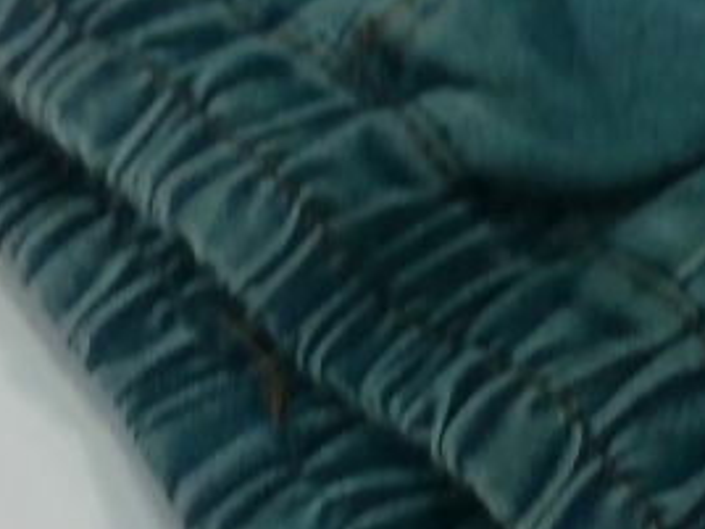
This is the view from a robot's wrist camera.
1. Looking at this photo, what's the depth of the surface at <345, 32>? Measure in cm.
26.8 centimetres.
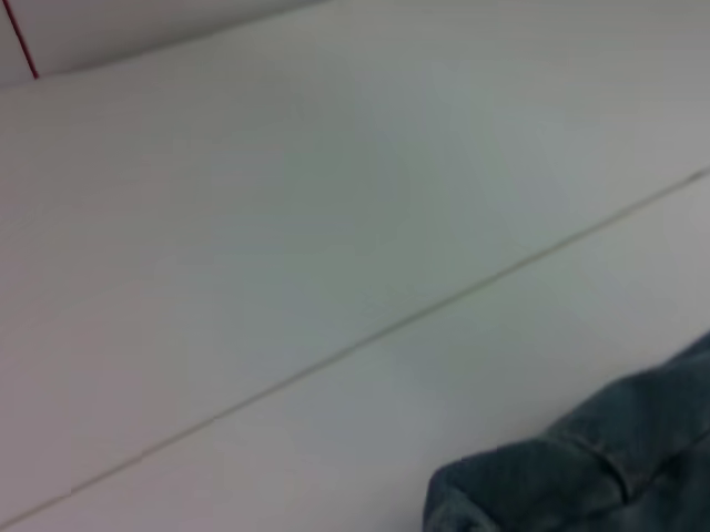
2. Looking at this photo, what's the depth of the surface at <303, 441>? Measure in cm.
31.1 centimetres.
